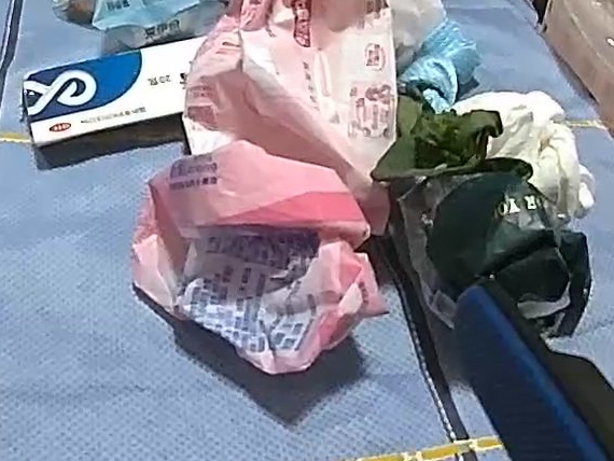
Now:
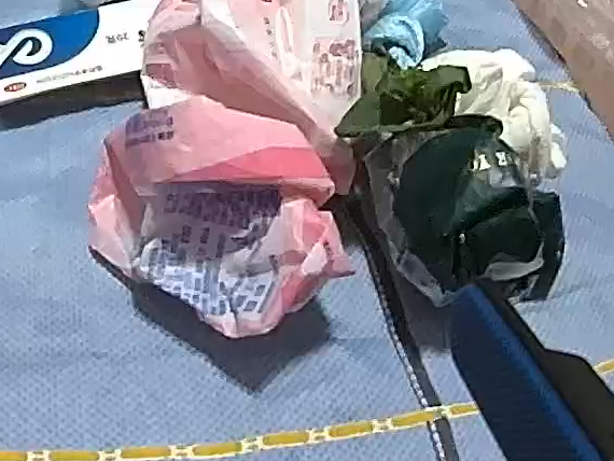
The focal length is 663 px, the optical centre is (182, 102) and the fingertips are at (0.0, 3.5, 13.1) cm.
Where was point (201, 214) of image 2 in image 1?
[242, 255]
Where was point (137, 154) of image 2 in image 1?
[181, 197]
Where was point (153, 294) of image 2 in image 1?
[194, 331]
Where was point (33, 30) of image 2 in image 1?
[77, 71]
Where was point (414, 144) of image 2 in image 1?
[447, 187]
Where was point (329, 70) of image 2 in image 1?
[365, 114]
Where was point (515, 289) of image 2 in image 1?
[542, 326]
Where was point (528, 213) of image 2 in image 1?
[555, 254]
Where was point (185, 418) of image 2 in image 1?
[224, 449]
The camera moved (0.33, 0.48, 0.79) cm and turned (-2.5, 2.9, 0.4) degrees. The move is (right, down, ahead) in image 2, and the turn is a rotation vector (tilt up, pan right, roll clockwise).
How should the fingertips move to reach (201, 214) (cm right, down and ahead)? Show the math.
In image 1: (242, 255)
Lens distortion: too large to triangulate
Depth ~ 19.5 cm
Right of the camera = (x - centre x) * depth / focal length = (201 - 182) * 19.5 / 663 = 0.6 cm
Down from the camera = (y - centre y) * depth / focal length = (214 - 102) * 19.5 / 663 = 3.3 cm
Offset = (right, down, depth) - fingertips = (0.6, 3.3, 19.5) - (0.0, 3.5, 13.1) = (0.6, -0.2, 6.4) cm
Between the fingers? no
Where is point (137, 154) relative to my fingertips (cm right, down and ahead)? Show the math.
In image 1: (181, 197)
Lens distortion: small
Without the rotation = (181, 197) rotated by (2.5, -2.9, -0.4) degrees = (148, 168)
Parallax in y = 168 - 154 = 14 px
Pixels from centre = 168 - 102 = 66 px
Depth = (focal length * move down - pixels from centre * move ahead) / parallax = (663 * 0.48 - 66 * 0.79) / 14 = (318.24 - 52.14) / 14 = 266.1 / 14 = 19.0 cm
Right of the camera = (x - centre x) * depth / focal length = (137 - 182) * 19.0 / 663 = -1.3 cm
Down from the camera = (y - centre y) * depth / focal length = (154 - 102) * 19.0 / 663 = 1.5 cm
Offset = (right, down, depth) - fingertips = (-1.3, 1.5, 19.0) - (0.0, 3.5, 13.1) = (-1.3, -2.0, 5.9) cm
Between the fingers? no
